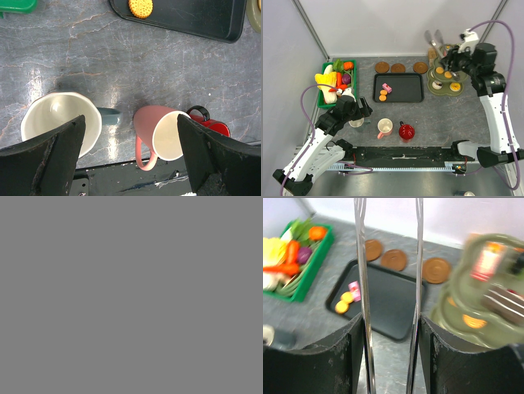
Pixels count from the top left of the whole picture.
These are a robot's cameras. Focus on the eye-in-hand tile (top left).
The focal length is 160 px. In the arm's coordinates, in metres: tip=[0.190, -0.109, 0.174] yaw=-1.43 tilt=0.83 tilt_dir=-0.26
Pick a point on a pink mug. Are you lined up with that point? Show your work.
Pink mug: at (159, 136)
Where the gripper would land if lowered straight down: (97, 99)
Error right in the picture ≈ 0.099 m
Error up in the picture ≈ -0.067 m
Picture right, in the arm's axes = (cos(yaw), sin(yaw)) = (cos(-1.43), sin(-1.43)) = (0.140, -0.990)
Picture up, in the arm's axes = (-sin(yaw), cos(yaw)) = (0.990, 0.140)
Move = error right · picture right + error up · picture up = 0.099 · (0.140, -0.990) + (-0.067) · (0.990, 0.140) = (-0.052, -0.107) m
Goal = tip + move = (0.190, -0.109) + (-0.052, -0.107) = (0.138, -0.216) m
Length of the move = √((-0.052)² + (-0.107)²) = 0.119 m
Lined up (within 0.02 m)? 0.119 ≥ 0.02, so no
